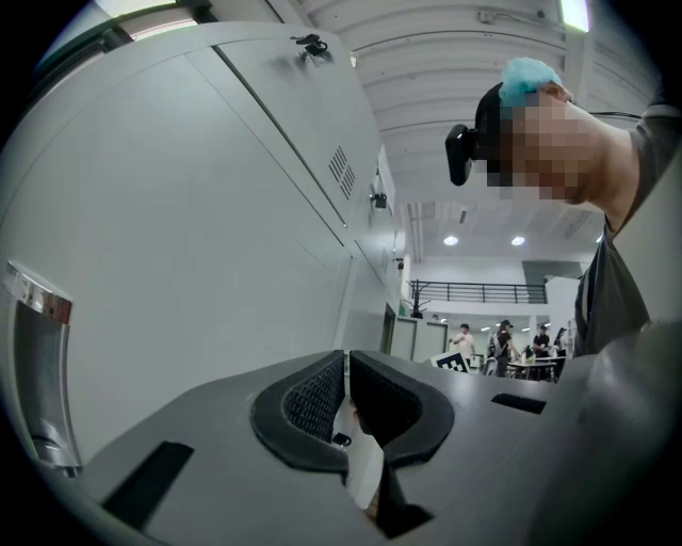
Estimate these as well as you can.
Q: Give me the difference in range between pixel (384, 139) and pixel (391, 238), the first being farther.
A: Pixel (384, 139) is 69 centimetres farther back.
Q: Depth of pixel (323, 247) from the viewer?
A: I'd estimate 19 centimetres.
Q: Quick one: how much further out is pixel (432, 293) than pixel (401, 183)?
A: That's about 437 centimetres.
